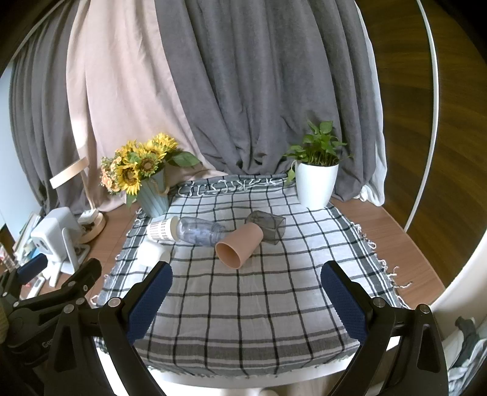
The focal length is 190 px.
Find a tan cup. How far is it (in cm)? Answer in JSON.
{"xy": [237, 246], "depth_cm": 38.5}
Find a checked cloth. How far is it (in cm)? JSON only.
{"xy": [264, 318], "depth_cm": 30.6}
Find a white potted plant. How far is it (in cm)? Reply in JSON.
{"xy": [317, 158], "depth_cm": 52.7}
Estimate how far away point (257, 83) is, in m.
0.485
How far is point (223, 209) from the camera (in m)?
0.603
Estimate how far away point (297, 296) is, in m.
0.336
